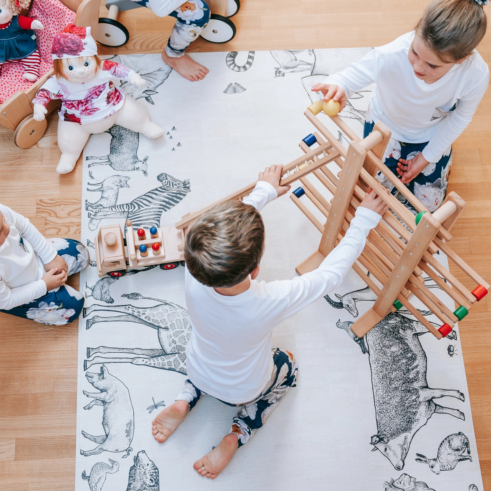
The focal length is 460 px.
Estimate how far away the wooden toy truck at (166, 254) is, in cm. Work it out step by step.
Endpoints: (95, 252), (182, 235)
Physical size ≈ 27.2 cm
Apparent size = sqrt((182 - 95)^2 + (252 - 235)^2) = 89 px
Distance = focal length * physical size / apparent size = 460 * 27.2 / 89 = 140.6 cm
